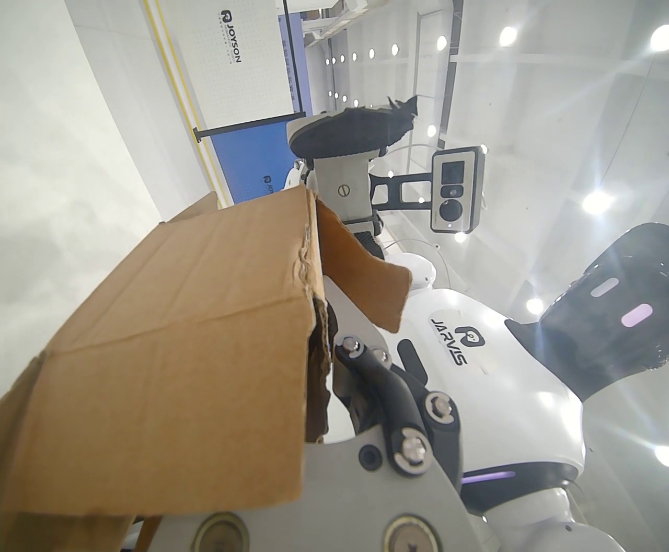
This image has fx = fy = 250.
less depth (the spot at pixel <320, 127> vs the spot at pixel <569, 172>): spot at pixel <320, 127>
the spot at pixel <535, 228> depth from viewpoint (m): 3.76
the spot at pixel <539, 528> camera range (m): 0.22
